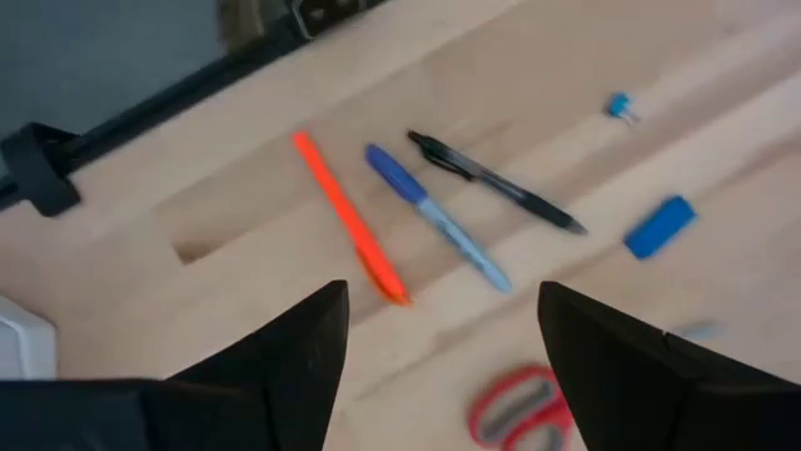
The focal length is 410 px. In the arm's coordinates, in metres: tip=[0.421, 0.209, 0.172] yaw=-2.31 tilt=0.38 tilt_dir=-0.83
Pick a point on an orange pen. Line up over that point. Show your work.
Orange pen: at (377, 263)
Going straight down, the gripper lands at: (407, 257)
Offset right in the picture ≈ -0.021 m
Offset up in the picture ≈ -0.004 m
Picture right, in the arm's axes = (cos(yaw), sin(yaw)) = (cos(-2.31), sin(-2.31)) = (-0.674, -0.739)
Picture up, in the arm's axes = (-sin(yaw), cos(yaw)) = (0.739, -0.674)
Move = offset right × picture right + offset up × picture up = -0.021 × (-0.674, -0.739) + (-0.004) × (0.739, -0.674) = (0.011, 0.018) m
Goal = tip + move = (0.421, 0.209) + (0.011, 0.018) = (0.432, 0.227) m
Distance to move = √(0.011² + 0.018²) = 0.021 m
Lined up before the move (within 0.02 m)? 0.021 ≥ 0.02, so no
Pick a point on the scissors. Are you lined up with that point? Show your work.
Scissors: at (521, 419)
Going straight down, the gripper lands at: (407, 257)
Offset right in the picture ≈ 0.083 m
Offset up in the picture ≈ -0.116 m
Picture right, in the arm's axes = (cos(yaw), sin(yaw)) = (cos(-2.31), sin(-2.31)) = (-0.674, -0.739)
Picture up, in the arm's axes = (-sin(yaw), cos(yaw)) = (0.739, -0.674)
Move = offset right × picture right + offset up × picture up = 0.083 × (-0.674, -0.739) + (-0.116) × (0.739, -0.674) = (-0.142, 0.017) m
Goal = tip + move = (0.421, 0.209) + (-0.142, 0.017) = (0.279, 0.226) m
Distance to move = √((-0.142)² + 0.017²) = 0.143 m
Lined up (within 0.02 m)? 0.143 ≥ 0.02, so no
